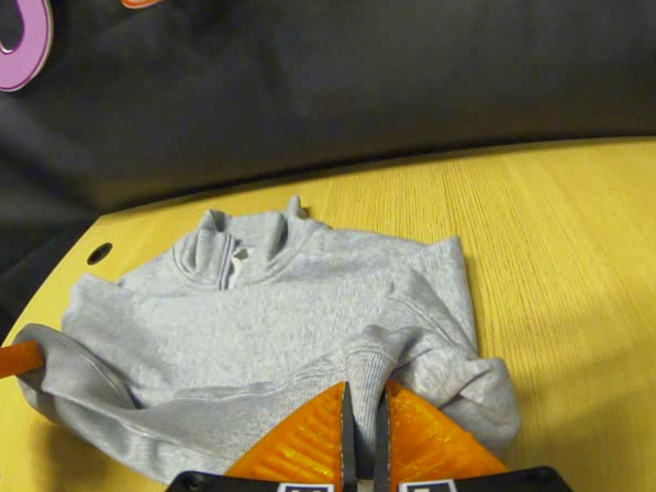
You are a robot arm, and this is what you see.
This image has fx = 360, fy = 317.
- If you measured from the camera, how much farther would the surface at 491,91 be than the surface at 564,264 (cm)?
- 10.5 cm
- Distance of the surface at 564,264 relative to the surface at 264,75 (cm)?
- 38.0 cm
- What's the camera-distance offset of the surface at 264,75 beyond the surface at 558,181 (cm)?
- 5.1 cm
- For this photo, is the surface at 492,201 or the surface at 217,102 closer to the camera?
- the surface at 492,201
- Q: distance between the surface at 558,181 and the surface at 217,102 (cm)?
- 41.4 cm
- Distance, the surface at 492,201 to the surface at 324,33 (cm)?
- 27.4 cm
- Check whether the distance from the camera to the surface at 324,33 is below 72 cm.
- yes
